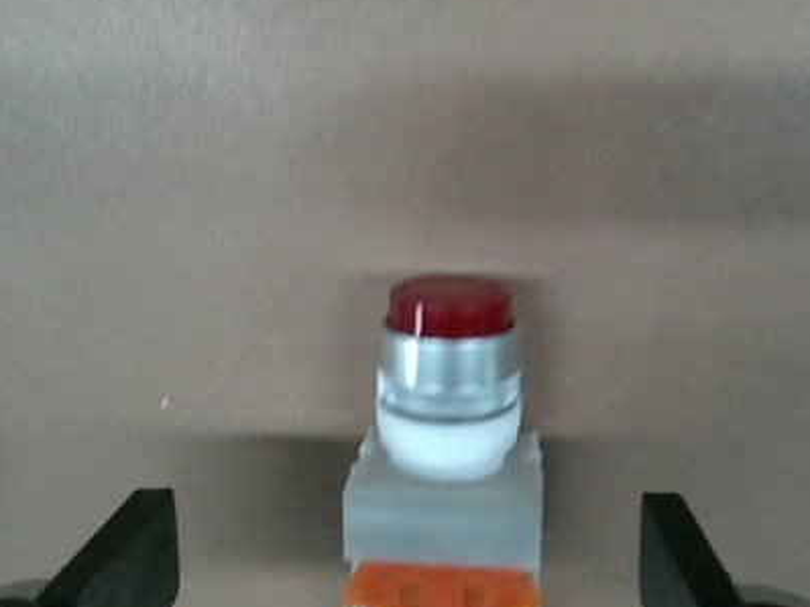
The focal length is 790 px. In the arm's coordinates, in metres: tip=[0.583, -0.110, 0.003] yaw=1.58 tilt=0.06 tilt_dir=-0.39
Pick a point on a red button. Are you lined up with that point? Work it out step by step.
Red button: at (446, 508)
Spot straight below the gripper: (408, 537)
Offset right in the picture ≈ 0.009 m
Offset up in the picture ≈ 0.015 m
Picture right, in the arm's axes = (cos(yaw), sin(yaw)) = (cos(1.58), sin(1.58)) = (-0.009, 1.000)
Picture up, in the arm's axes = (-sin(yaw), cos(yaw)) = (-1.000, -0.009)
Move = offset right × picture right + offset up × picture up = 0.009 × (-0.009, 1.000) + 0.015 × (-1.000, -0.009) = (-0.015, 0.009) m
New position = tip + move = (0.583, -0.110) + (-0.015, 0.009) = (0.568, -0.101) m
Length of the move = √((-0.015)² + 0.009²) = 0.017 m
Lined up (within 0.02 m)? 0.017 < 0.02, so yes
